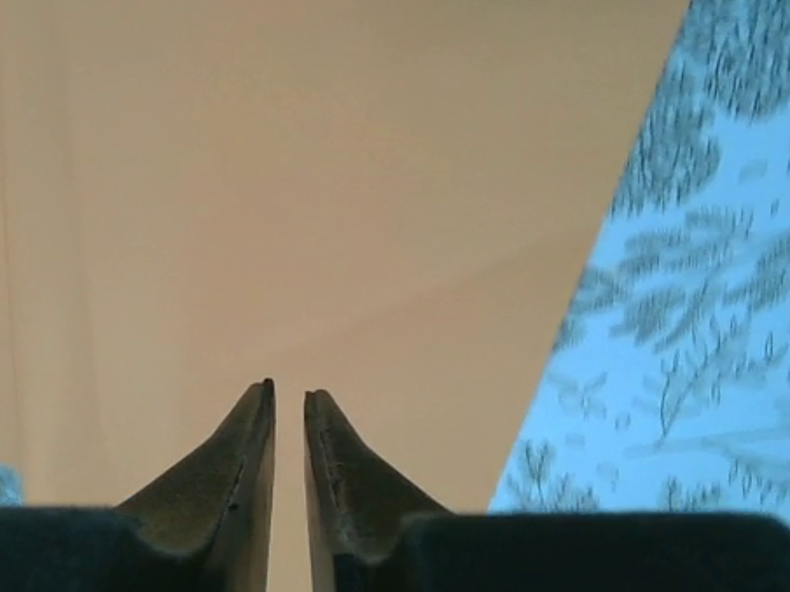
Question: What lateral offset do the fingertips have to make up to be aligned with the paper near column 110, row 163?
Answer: Roughly 8.2 centimetres to the left for the paper near column 110, row 163.

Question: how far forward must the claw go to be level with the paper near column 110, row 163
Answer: Looks like 16.7 centimetres.

